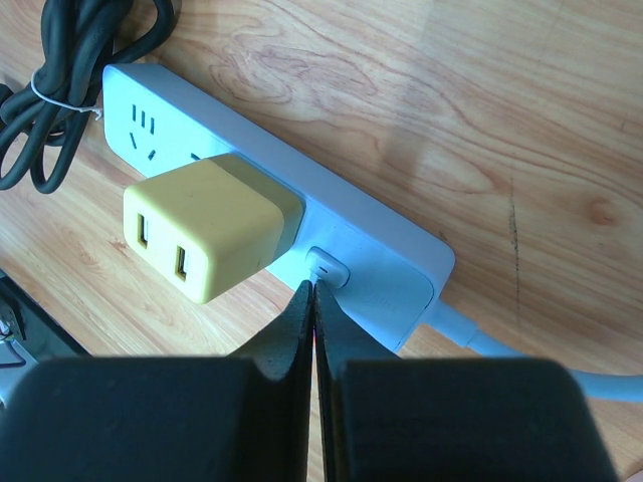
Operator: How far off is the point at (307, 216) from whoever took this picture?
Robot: 14.0 cm
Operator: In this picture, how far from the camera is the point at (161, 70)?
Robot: 18.0 cm
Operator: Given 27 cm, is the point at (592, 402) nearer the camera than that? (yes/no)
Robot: yes
